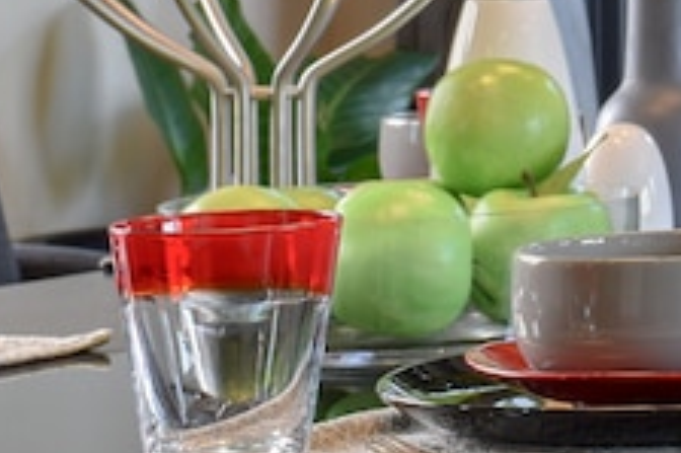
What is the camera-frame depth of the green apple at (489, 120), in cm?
249.9
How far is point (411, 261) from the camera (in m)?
2.396
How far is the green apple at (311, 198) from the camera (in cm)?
240.9
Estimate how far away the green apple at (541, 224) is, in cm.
244.2
